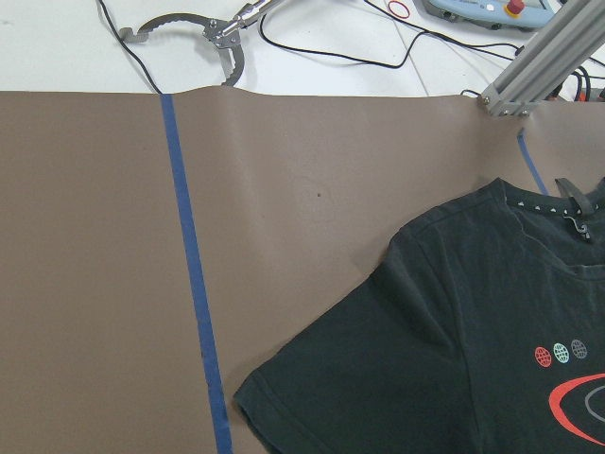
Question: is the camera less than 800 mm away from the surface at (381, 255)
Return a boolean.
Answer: True

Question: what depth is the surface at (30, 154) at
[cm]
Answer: About 33.6 cm.

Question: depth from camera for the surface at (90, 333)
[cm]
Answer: About 29.4 cm.

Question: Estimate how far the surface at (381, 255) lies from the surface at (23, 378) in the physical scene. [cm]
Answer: About 28.3 cm.

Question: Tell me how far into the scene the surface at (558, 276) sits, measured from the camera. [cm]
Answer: About 43.8 cm.

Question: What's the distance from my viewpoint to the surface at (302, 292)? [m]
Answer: About 0.355 m.

